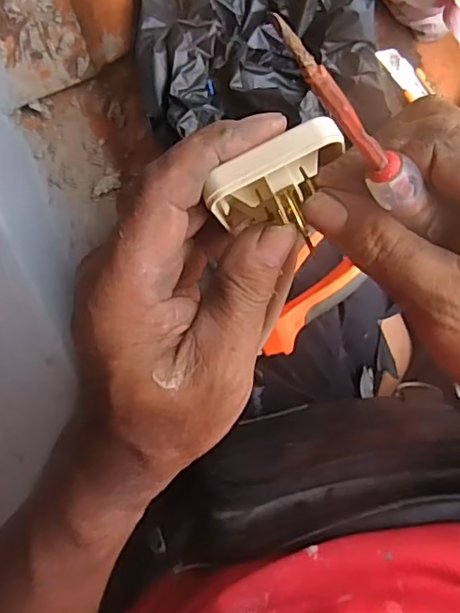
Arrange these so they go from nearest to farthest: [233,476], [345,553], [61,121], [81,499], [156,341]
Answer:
[156,341] → [81,499] → [345,553] → [233,476] → [61,121]

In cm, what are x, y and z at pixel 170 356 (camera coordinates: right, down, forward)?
(-2.1, 1.7, 22.6)

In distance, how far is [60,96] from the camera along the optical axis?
20.13 inches

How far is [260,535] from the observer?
33.7 centimetres

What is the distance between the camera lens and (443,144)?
18.3 centimetres

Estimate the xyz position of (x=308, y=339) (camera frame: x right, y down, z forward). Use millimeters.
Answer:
(57, 21, 408)

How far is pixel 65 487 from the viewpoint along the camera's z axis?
0.882ft

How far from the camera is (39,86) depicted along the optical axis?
1.639 ft

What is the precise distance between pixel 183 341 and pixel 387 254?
0.085 metres

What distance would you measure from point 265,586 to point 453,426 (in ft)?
0.431

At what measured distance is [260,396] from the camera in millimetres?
416

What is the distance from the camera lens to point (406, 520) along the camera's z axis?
1.020ft

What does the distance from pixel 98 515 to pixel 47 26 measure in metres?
0.407

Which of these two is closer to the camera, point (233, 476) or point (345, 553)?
point (345, 553)

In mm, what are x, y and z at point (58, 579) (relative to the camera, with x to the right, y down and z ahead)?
(-68, 108, 273)

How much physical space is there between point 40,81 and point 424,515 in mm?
446

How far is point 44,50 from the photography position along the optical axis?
0.489 metres

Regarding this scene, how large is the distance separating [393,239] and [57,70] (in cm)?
40.4

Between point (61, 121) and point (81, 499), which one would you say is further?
point (61, 121)

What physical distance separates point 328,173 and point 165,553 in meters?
0.269

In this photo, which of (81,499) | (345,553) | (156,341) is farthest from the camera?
(345,553)

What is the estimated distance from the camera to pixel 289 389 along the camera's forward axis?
0.416 meters

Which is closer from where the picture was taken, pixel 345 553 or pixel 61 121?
pixel 345 553
